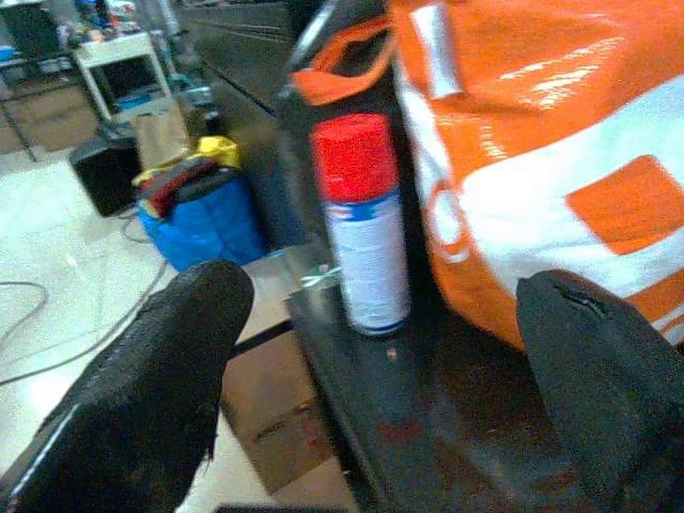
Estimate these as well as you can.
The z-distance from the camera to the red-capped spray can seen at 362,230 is 36.1 cm.
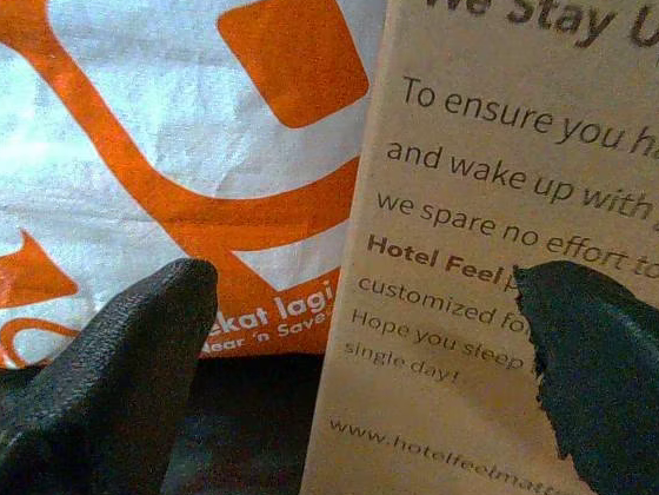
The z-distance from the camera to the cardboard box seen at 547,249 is 12.5 cm.
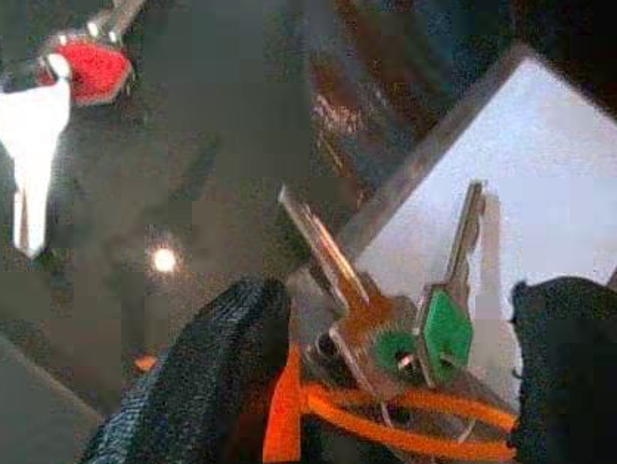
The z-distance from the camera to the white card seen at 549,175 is 14.6 cm.
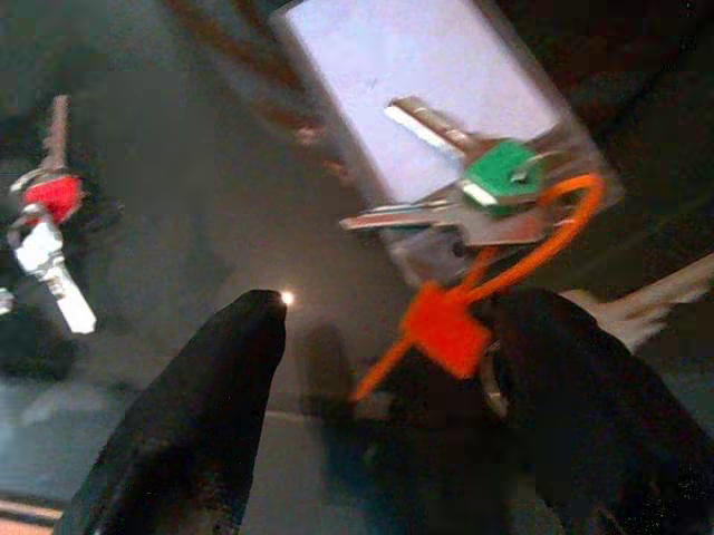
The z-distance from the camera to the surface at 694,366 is 10.4 cm.
